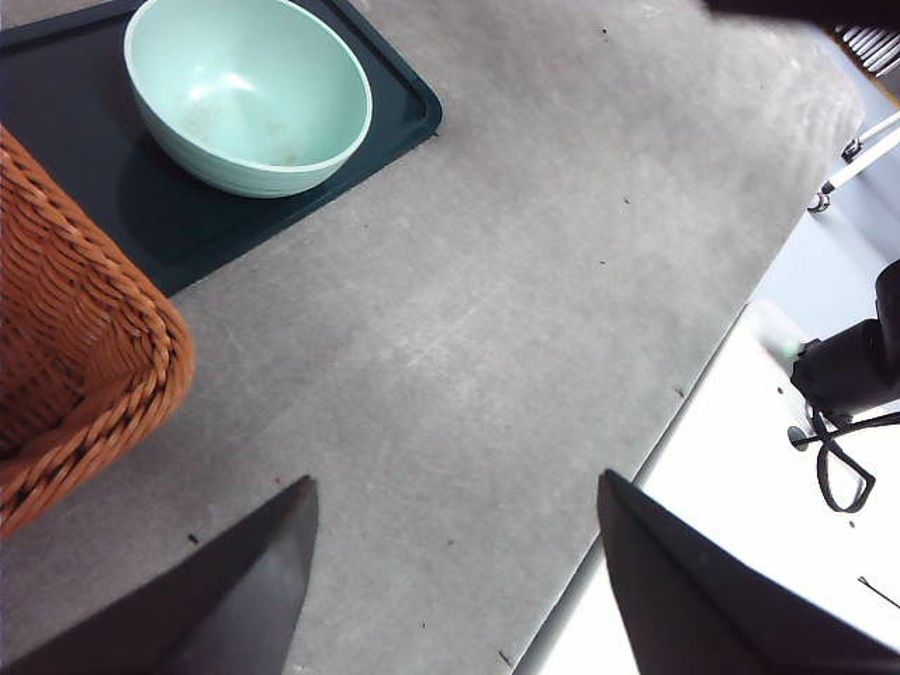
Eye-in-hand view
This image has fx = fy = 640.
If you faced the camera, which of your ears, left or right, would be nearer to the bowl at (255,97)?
right

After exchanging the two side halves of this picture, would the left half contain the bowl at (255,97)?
no

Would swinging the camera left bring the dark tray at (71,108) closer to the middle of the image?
yes

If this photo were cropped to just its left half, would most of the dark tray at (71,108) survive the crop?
yes

